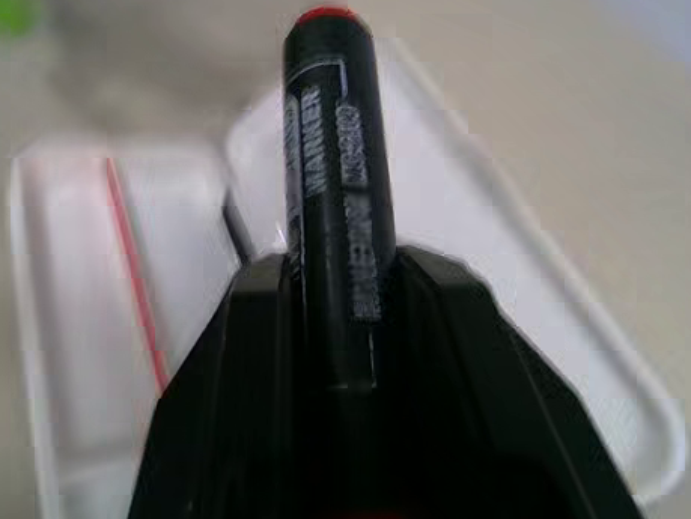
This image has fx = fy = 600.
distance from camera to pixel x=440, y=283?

2.9 in

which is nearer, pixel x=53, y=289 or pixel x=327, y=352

Pixel x=327, y=352

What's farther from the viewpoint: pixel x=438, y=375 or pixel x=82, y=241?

Pixel x=82, y=241

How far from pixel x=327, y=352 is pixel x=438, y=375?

0.7 in

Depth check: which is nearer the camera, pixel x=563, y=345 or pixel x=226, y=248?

Pixel x=563, y=345

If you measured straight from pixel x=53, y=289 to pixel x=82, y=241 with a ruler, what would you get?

1.1 in

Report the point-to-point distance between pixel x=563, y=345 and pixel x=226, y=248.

5.5 in

